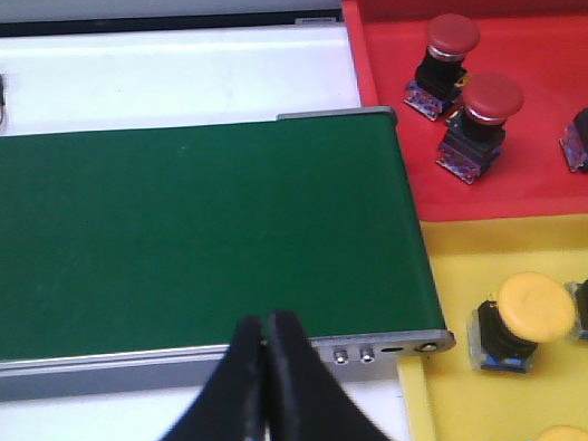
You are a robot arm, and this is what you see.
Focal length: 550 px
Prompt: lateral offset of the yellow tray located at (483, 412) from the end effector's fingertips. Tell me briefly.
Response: From here, 125 mm right.

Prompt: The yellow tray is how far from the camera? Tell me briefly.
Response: Depth: 324 mm.

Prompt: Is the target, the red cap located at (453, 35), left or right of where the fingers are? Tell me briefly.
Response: right

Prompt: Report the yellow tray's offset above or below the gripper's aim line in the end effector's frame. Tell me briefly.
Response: The yellow tray is 155 mm down.

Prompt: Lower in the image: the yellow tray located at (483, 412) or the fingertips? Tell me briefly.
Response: The yellow tray located at (483, 412) is lower in the image.

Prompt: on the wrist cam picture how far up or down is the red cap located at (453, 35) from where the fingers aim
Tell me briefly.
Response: That's 48 mm up, gripper frame.

